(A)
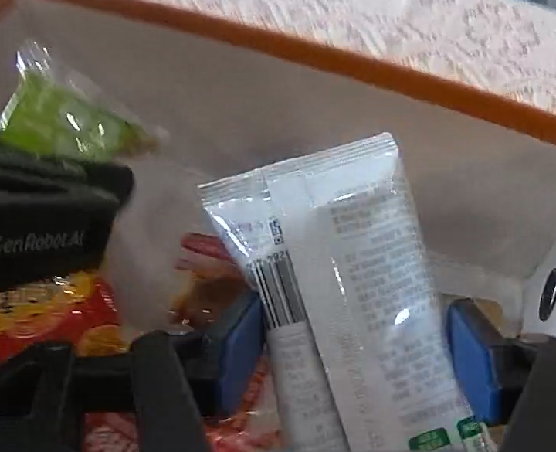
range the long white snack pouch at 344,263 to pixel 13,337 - 17.9 centimeters.
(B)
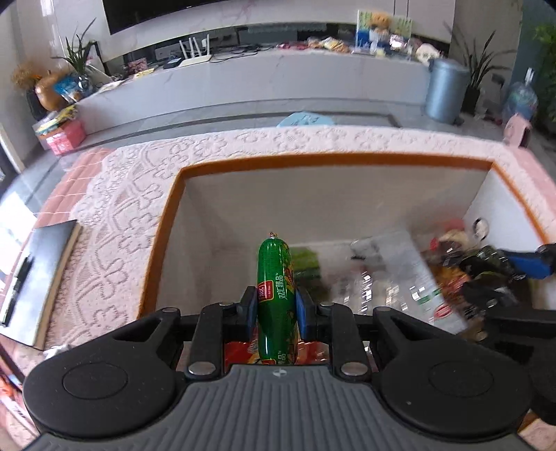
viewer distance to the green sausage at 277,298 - 13.8 centimeters.
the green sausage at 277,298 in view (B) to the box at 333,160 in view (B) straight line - 11.8 centimeters.
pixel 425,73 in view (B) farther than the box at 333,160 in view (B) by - 101.8 centimeters.
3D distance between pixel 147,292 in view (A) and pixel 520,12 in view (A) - 34.5 centimeters.
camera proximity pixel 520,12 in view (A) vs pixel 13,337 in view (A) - Pixel 13,337 in view (A).
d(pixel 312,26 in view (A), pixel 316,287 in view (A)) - 30.4 centimeters.
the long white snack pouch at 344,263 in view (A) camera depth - 13.8 centimeters.
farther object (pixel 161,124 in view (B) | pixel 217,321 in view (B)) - Pixel 161,124 in view (B).
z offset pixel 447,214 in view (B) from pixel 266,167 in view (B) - 3.8 centimeters.
